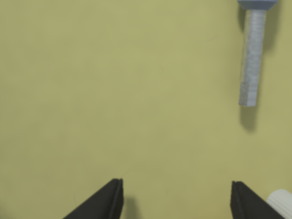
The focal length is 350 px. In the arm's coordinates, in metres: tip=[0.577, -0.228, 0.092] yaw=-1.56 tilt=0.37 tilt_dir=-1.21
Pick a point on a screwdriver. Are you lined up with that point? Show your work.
Screwdriver: at (257, 0)
Where the gripper would land: (164, 175)
Error right in the picture: about 0.030 m
Error up in the picture: about 0.072 m
Picture right, in the arm's axes = (cos(yaw), sin(yaw)) = (cos(-1.56), sin(-1.56)) = (0.011, -1.000)
Picture up, in the arm's axes = (-sin(yaw), cos(yaw)) = (1.000, 0.011)
Move = error right * picture right + error up * picture up = 0.030 * (0.011, -1.000) + 0.072 * (1.000, 0.011) = (0.072, -0.029) m
Target = tip + move = (0.577, -0.228) + (0.072, -0.029) = (0.649, -0.257) m
Length of the move = sqrt(0.072^2 + (-0.029)^2) = 0.078 m
Lined up (within 0.02 m)? 0.078 >= 0.02, so no
